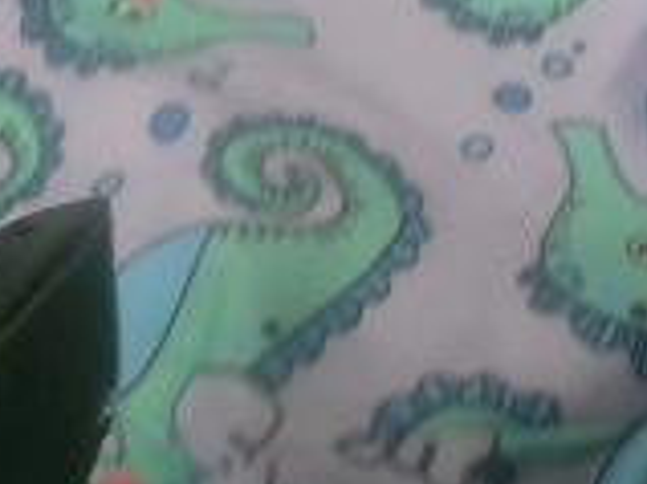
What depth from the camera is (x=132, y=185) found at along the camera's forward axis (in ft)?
0.547

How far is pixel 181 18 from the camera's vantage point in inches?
7.77

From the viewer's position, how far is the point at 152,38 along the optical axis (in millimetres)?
192

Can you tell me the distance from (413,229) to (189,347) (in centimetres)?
4.7

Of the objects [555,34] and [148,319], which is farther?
[555,34]

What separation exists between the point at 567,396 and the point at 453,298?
0.083 ft

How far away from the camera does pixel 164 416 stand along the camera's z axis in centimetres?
14.3

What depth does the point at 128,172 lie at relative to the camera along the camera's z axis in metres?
0.169

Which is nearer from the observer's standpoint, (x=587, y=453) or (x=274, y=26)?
(x=587, y=453)

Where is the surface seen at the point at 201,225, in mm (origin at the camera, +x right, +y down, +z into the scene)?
(-22, -3, 158)

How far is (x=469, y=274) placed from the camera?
15.7 centimetres

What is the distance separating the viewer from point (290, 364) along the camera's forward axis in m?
0.145

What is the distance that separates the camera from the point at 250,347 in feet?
0.478

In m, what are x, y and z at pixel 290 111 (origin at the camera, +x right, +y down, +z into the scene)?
(-0.007, -0.027, 0.180)

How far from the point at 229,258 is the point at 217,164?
0.86 inches

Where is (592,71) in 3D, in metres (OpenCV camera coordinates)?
(0.058, -0.037, 0.189)

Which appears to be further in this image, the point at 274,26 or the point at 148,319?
the point at 274,26

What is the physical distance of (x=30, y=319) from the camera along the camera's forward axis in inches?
3.02

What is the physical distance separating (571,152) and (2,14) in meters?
0.131

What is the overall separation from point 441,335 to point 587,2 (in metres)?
0.095

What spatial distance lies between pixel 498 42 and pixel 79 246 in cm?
13.3
